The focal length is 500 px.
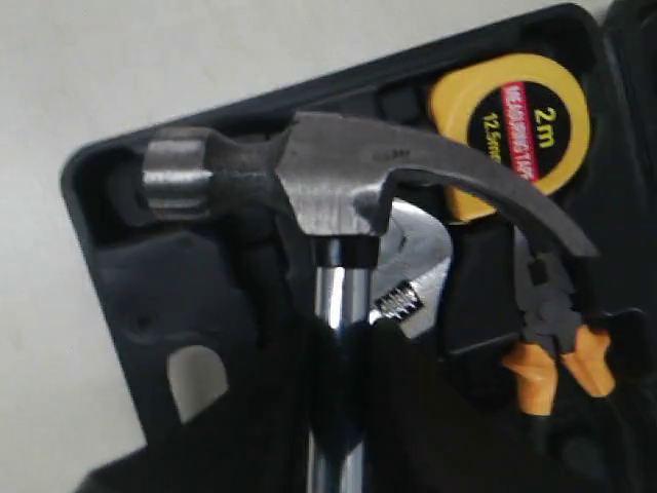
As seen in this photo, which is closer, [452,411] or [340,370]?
[452,411]

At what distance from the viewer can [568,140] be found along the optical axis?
194 millimetres

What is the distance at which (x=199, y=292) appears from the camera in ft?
0.634

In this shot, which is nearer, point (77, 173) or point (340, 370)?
point (340, 370)

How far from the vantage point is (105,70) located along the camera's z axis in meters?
0.207

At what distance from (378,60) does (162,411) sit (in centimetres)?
15.8

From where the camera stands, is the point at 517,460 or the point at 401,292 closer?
the point at 517,460

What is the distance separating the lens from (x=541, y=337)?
21.0 cm

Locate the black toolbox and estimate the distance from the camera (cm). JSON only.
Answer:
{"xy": [133, 299], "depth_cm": 19.3}

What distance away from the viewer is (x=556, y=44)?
19.7cm

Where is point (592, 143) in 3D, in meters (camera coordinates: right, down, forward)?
(0.103, -0.032, 0.198)

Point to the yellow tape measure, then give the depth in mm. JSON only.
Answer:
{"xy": [514, 119], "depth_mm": 191}

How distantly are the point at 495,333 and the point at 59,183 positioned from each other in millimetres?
180

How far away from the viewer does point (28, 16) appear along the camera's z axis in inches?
8.02

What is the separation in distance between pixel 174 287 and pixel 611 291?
171 millimetres

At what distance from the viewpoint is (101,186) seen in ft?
0.648

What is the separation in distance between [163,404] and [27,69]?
144 millimetres

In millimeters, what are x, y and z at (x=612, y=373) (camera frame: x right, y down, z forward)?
(123, 64, 220)

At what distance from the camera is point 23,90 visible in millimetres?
206
